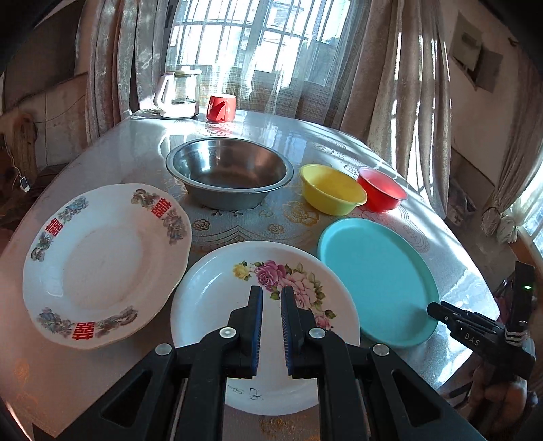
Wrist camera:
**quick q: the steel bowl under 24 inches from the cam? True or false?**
true

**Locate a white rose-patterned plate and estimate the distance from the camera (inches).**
[217, 305], 6.6 inches

